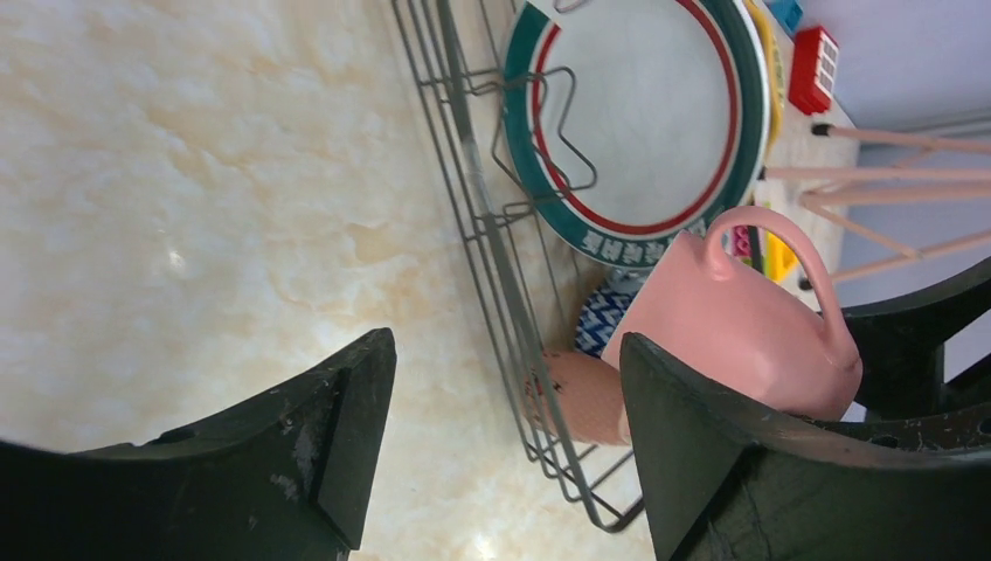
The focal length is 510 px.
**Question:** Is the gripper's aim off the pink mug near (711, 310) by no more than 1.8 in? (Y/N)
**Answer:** N.

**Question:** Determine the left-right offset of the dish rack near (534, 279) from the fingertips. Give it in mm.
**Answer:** 26 mm right.

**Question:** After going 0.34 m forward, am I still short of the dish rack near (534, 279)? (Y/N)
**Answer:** N.

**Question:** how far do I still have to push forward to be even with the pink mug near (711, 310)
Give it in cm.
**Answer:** 5.7 cm.

